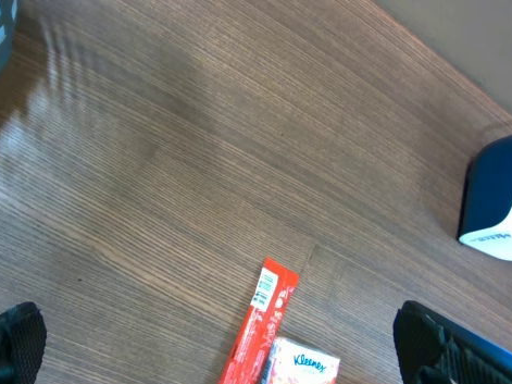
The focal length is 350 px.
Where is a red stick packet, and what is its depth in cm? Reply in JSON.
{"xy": [277, 283], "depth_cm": 30.0}
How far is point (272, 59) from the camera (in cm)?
34.0
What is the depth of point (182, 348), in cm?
27.0
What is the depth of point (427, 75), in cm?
40.4
